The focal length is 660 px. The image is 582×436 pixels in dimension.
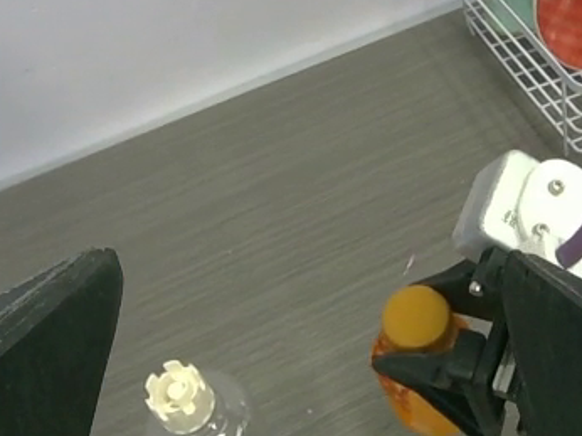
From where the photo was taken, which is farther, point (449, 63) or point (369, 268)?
point (449, 63)

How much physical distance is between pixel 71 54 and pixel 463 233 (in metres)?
0.617

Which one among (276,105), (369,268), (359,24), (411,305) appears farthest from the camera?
(359,24)

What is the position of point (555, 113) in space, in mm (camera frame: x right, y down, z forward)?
(280, -110, 678)

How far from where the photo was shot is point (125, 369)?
0.599m

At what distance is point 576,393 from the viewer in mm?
108

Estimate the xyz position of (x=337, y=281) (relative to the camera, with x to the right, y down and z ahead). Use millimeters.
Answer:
(43, 58, 610)

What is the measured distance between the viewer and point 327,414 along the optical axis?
1.745 ft

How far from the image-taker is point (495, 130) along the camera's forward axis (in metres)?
0.685

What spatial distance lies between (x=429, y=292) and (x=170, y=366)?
0.149 meters

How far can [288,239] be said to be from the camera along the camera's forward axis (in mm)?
652

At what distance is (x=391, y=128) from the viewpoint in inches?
28.33

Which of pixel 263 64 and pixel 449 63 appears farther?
pixel 263 64

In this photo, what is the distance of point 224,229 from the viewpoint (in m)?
0.678

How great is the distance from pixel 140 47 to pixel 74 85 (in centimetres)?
8.7

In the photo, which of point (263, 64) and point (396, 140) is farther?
point (263, 64)

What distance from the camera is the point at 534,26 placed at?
692 millimetres

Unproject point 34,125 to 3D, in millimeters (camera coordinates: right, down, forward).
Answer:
(-302, -110, 788)

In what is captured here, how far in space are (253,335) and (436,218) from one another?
20.5 centimetres

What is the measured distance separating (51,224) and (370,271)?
36.1 cm

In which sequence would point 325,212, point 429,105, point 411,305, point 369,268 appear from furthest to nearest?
point 429,105, point 325,212, point 369,268, point 411,305

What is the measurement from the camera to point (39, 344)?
109 millimetres

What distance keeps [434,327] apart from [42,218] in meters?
0.528
